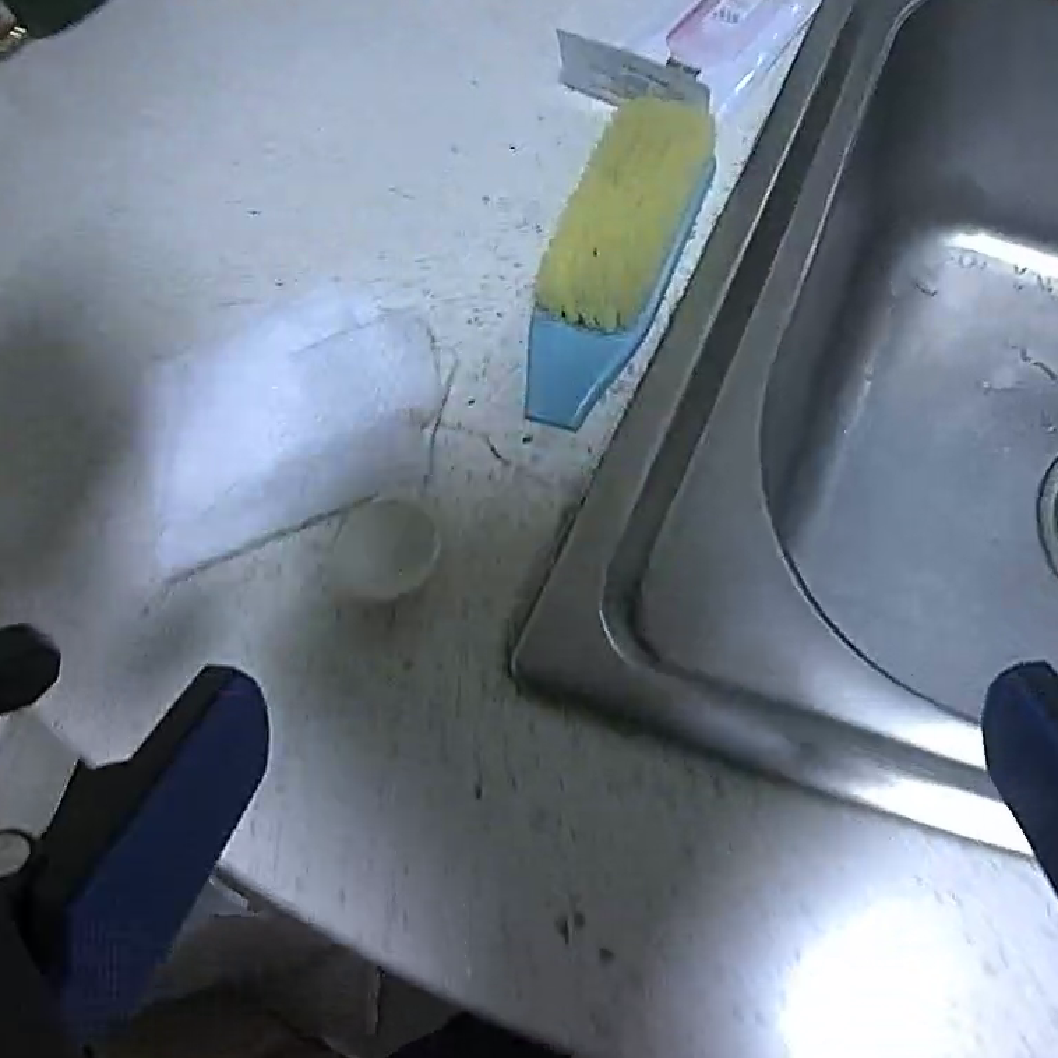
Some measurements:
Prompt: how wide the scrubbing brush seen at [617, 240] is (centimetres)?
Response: 3.7 centimeters

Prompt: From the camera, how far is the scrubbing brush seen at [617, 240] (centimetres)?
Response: 24.7 centimeters

